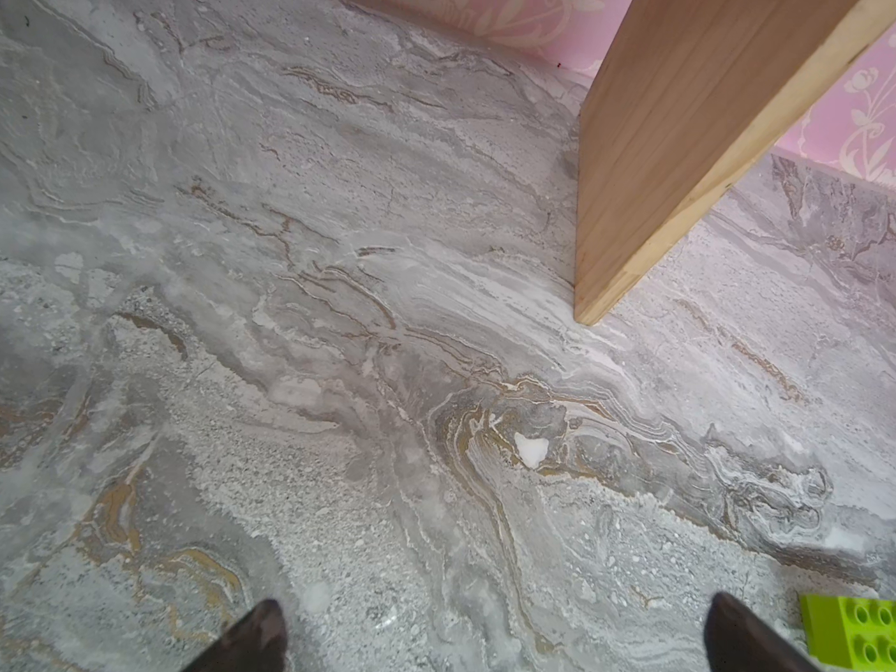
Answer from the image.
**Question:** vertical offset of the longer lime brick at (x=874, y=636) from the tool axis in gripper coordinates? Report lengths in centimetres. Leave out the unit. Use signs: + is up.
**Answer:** -13.0

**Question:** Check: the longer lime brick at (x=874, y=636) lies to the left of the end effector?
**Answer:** No.

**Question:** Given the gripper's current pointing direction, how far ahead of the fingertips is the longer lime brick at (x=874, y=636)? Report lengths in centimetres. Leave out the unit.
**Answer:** 8.0

